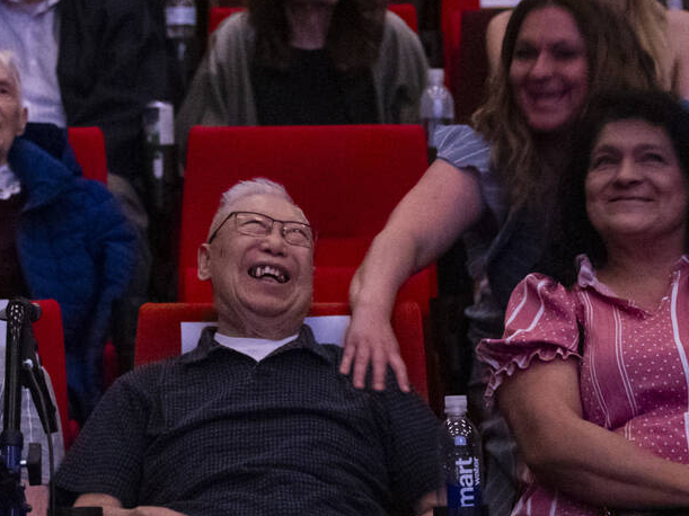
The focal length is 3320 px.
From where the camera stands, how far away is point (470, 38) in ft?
28.5

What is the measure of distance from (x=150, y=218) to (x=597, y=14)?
222 centimetres

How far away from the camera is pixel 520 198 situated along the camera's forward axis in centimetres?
606

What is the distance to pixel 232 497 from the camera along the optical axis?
17.7ft

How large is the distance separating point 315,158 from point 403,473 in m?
1.63

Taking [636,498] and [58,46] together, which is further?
[58,46]

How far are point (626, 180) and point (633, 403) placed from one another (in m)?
0.43

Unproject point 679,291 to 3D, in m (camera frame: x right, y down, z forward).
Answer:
(0.54, 0.05, 5.42)

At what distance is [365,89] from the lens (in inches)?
333

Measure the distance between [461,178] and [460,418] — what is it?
2.93 ft

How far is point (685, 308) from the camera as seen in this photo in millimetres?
5364

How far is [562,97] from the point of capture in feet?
20.4

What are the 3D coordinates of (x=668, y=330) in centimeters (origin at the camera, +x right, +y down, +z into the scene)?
(51, 12, 529)

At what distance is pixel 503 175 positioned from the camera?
615 cm

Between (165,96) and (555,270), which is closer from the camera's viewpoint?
(555,270)

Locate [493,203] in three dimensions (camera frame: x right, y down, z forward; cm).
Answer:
(28, -10, 622)

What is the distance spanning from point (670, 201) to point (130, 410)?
983 millimetres

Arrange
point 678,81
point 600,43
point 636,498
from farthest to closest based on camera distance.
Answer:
point 678,81 → point 600,43 → point 636,498

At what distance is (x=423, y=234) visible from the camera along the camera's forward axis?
5995 mm

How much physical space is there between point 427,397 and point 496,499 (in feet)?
1.64

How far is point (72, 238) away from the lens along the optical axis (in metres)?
7.10

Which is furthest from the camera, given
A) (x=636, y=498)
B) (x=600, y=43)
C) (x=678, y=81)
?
(x=678, y=81)
